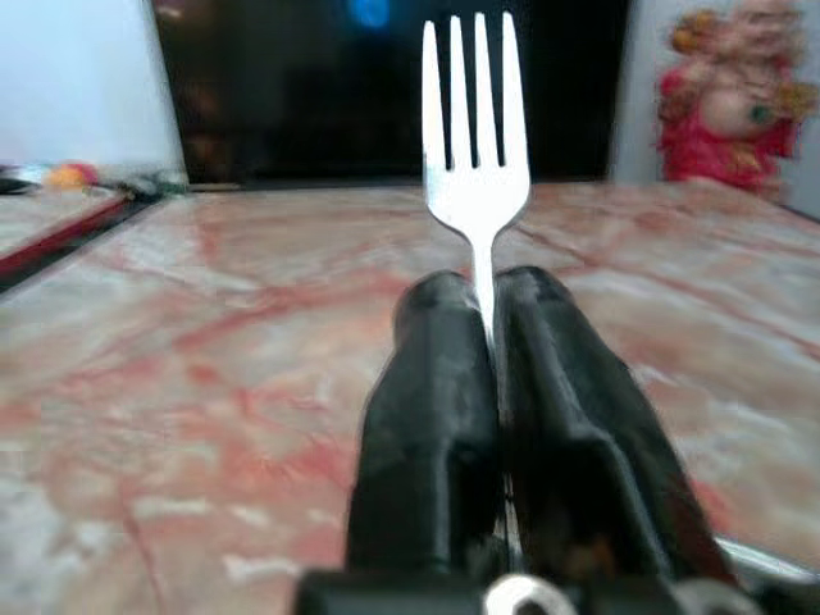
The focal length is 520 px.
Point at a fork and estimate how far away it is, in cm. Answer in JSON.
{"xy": [477, 201], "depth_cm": 11.3}
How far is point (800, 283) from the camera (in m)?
0.464
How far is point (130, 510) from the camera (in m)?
0.256
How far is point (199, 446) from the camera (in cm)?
29.7
